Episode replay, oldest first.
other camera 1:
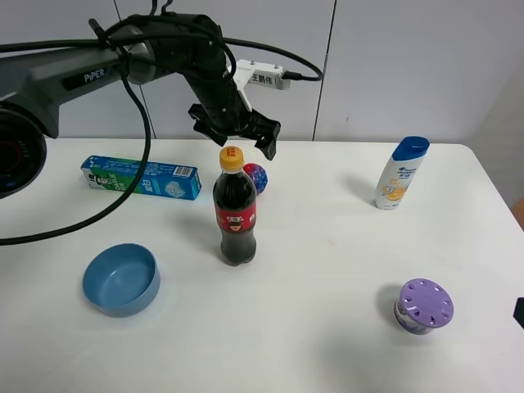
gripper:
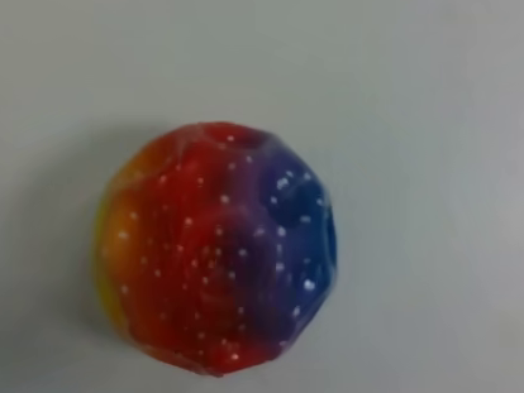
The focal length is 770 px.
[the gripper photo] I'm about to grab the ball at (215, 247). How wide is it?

2.3 in

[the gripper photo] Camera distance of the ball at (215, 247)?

6.4 in

